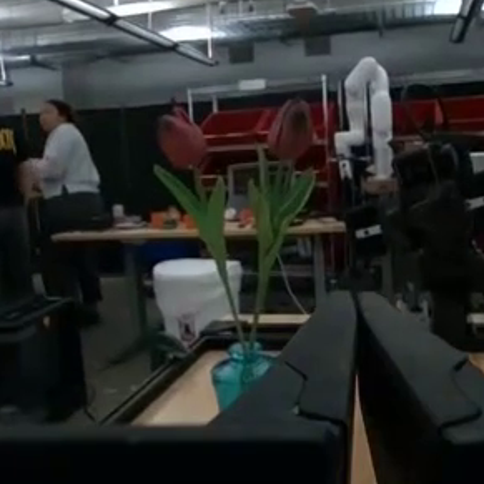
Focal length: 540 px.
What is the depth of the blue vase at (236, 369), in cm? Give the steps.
Real span ≈ 5.9 cm
Opposite edges: (214, 389), (260, 348)
Apparent span = √((260 - 214)² + (389 - 348)²) = 62 px
Depth = focal length · real span / apparent span = 540 · 5.9 / 62 = 51.4 cm
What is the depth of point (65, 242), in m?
3.196
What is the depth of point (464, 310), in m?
0.739
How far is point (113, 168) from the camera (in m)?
4.026
